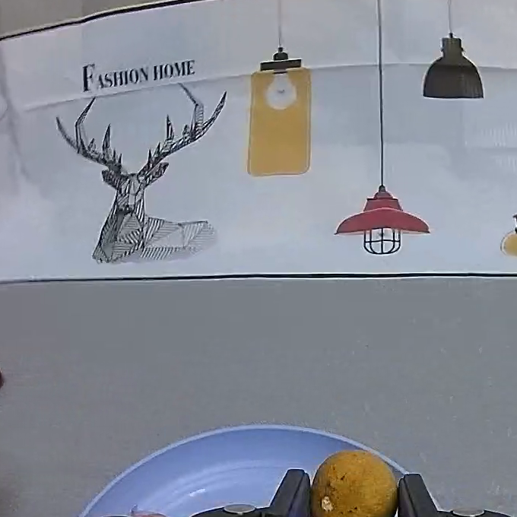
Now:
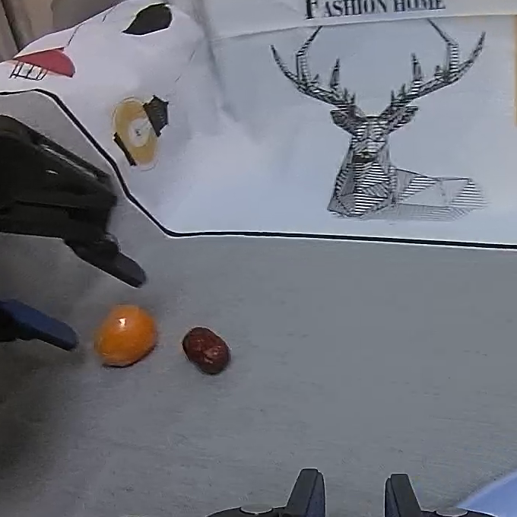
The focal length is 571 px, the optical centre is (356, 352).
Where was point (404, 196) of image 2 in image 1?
[152, 241]
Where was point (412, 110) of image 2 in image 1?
[164, 166]
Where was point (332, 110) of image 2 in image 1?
[103, 170]
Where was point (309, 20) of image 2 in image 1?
[86, 92]
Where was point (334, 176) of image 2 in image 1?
[100, 227]
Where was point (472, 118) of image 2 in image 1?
[212, 169]
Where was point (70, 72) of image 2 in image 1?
out of view
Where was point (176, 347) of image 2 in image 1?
out of view
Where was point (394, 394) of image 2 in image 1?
[114, 399]
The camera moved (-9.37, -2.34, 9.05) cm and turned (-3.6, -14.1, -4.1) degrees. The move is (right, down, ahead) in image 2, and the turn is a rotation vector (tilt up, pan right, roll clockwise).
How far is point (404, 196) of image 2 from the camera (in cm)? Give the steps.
In image 1: (152, 241)
Lens distortion: too large to triangulate
Depth ≈ 44.3 cm
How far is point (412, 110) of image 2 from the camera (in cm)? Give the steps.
In image 1: (164, 166)
Lens distortion: too large to triangulate
Depth ≈ 46.1 cm
